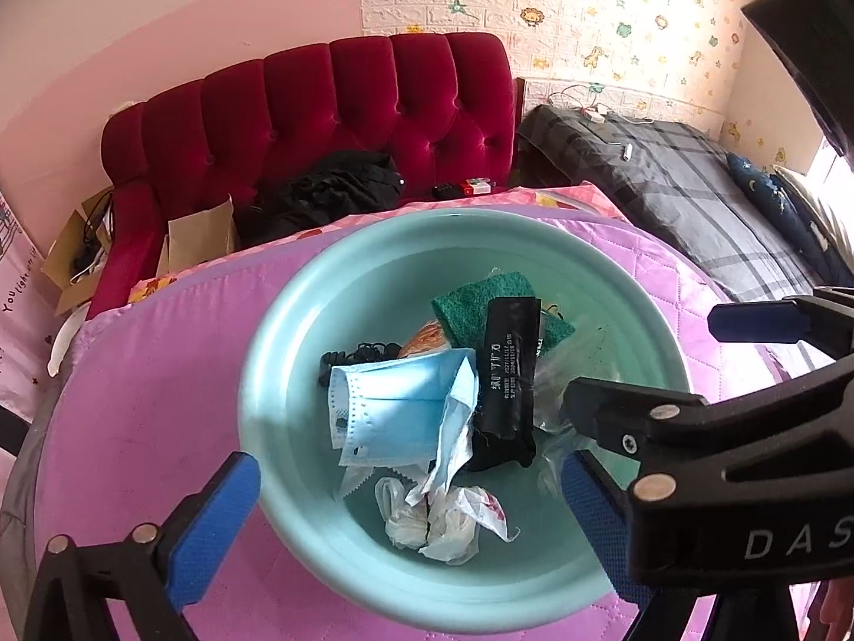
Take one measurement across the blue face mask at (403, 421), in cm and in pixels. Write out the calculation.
True span ≈ 5.2 cm
Opposite edges: (403, 358), (403, 465)
Apparent span = 465 − 358 = 107 px
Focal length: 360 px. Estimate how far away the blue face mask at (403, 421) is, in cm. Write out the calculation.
Distance from the camera = focal length × true span ÷ apparent span = 360 × 5.2 ÷ 107 = 17.5 cm
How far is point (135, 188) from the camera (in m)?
0.74
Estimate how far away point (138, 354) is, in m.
0.30
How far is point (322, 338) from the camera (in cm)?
24.8
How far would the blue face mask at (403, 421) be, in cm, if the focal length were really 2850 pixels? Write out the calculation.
Distance from the camera = focal length × true span ÷ apparent span = 2850 × 5.2 ÷ 107 = 138.5 cm
